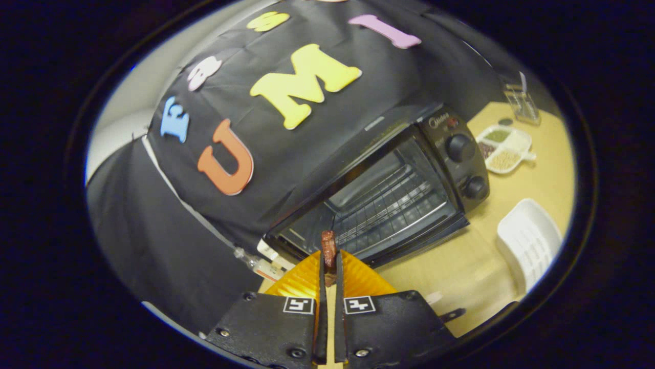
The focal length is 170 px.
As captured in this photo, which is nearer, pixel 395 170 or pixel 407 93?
pixel 395 170

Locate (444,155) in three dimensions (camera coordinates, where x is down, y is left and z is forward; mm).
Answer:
(-44, -133, 157)

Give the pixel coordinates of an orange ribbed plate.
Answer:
[358,279]

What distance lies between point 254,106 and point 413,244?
0.68 metres

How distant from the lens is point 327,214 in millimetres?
412

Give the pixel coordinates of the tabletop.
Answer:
[471,266]

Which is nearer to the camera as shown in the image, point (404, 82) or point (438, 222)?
point (438, 222)

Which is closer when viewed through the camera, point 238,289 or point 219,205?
point 238,289

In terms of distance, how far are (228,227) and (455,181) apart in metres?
0.90

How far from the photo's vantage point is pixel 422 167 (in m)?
0.25

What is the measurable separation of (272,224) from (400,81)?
24.51 inches

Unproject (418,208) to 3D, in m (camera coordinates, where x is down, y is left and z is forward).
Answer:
(0.045, -0.158, 0.272)

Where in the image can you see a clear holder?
[522,105]

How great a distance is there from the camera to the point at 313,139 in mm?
541

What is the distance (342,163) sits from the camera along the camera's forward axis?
0.725 ft

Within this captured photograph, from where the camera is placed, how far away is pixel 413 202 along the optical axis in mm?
292

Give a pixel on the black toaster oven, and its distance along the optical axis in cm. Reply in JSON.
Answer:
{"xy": [389, 189], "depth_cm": 38.1}

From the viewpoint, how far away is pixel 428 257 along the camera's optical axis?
21.0 cm

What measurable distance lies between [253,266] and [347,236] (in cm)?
30.9

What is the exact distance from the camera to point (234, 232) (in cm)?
70.5

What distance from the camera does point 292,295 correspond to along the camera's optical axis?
0.237 ft

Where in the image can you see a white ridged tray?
[529,246]
